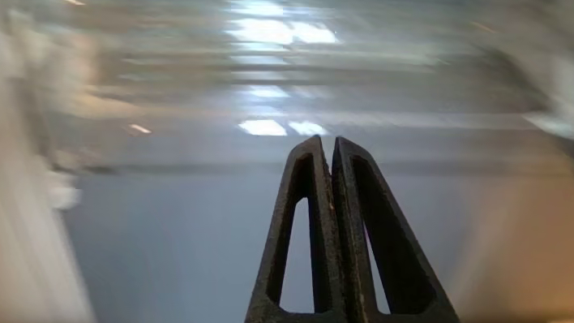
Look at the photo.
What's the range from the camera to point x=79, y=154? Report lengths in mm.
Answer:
605
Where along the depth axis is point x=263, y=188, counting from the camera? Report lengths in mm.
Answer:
679
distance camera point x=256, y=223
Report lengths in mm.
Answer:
724
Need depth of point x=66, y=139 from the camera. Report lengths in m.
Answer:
0.590
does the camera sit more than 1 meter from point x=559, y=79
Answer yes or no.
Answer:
no
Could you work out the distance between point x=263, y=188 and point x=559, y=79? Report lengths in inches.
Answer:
14.4
